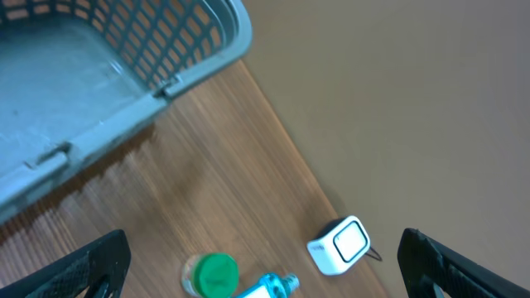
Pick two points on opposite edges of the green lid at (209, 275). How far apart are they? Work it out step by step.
True span: about 6.9 cm
Endpoints: (193, 275), (238, 275)
Apparent span = 238 - 193 = 45 px
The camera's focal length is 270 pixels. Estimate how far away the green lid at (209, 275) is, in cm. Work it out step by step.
Depth = focal length * true span / apparent span = 270 * 6.9 / 45 = 41.4 cm
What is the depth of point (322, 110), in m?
0.640
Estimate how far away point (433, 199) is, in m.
0.563
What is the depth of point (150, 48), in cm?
42.8
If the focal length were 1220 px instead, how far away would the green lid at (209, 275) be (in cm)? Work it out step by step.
Depth = focal length * true span / apparent span = 1220 * 6.9 / 45 = 187.1 cm
